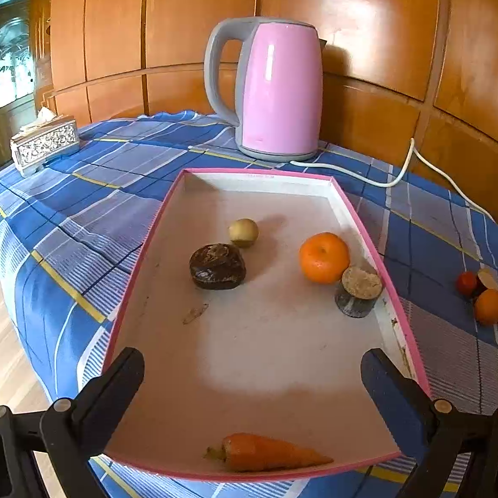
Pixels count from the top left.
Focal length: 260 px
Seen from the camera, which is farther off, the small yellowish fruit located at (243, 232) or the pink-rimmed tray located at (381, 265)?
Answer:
The small yellowish fruit.
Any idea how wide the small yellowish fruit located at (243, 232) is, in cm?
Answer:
3 cm.
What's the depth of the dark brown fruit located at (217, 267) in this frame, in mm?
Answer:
190 mm.
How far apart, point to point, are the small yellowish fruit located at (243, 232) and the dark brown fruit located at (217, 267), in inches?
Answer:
2 in.
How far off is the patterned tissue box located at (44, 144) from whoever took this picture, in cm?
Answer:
40 cm.
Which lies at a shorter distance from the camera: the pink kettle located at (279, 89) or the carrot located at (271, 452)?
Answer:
The carrot.
